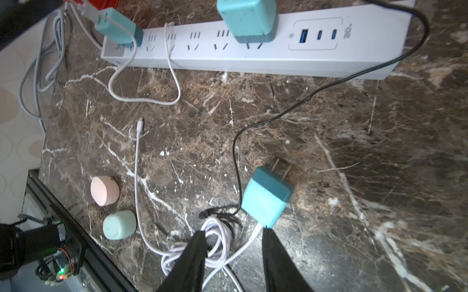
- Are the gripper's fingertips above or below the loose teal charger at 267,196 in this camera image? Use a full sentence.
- The gripper's fingertips appear below the loose teal charger at 267,196 in the camera image.
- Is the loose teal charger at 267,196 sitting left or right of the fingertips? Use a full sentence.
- To center on the loose teal charger at 267,196, the arm must translate right.
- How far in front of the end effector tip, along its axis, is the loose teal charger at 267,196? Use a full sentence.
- The axial distance from the jaws to the loose teal charger at 267,196 is 6 centimetres.
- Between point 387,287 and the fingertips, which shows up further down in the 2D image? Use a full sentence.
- In the 2D image, point 387,287 appears further down.
